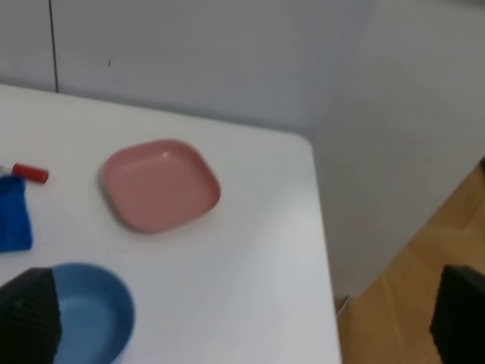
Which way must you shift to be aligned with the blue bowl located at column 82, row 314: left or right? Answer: left
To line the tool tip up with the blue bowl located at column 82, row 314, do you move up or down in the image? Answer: down
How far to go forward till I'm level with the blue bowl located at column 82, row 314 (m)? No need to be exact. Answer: 0.27 meters
